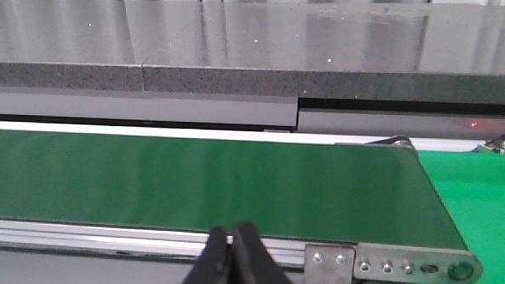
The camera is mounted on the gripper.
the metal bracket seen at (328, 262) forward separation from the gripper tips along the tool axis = 152 millimetres.
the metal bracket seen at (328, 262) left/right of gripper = Right.
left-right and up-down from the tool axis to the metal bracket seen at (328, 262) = Right 67 millimetres, down 114 millimetres.
